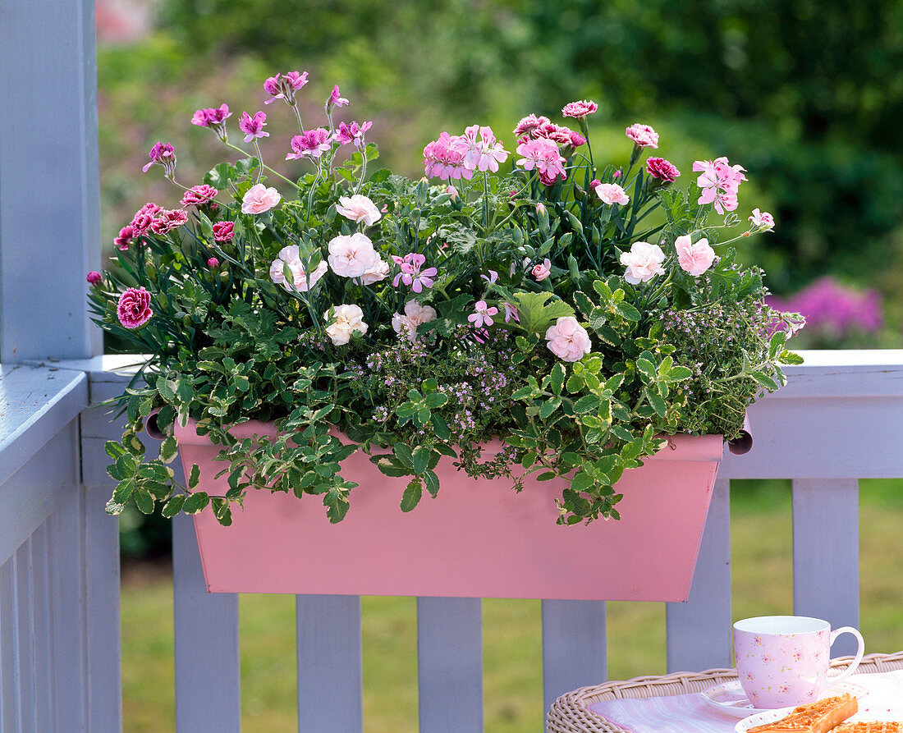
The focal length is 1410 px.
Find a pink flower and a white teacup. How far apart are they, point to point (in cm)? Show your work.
Pink flower: pixel (295, 270), depth ≈ 121.6 cm
White teacup: pixel (787, 658), depth ≈ 122.2 cm
Difference across the image ≈ 54.2 cm
Depth difference = 122.2 − 121.6 = 0.6 cm
Distance = √(difference across the image² + depth difference²) = √(54.2² + 0.6²) = 54.2 cm
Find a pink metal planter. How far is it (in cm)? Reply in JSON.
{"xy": [460, 532], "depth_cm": 133.2}
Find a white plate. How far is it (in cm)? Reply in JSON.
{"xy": [744, 707], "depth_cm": 125.3}
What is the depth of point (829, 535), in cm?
148.4
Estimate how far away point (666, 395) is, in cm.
117.9
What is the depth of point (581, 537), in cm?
133.5
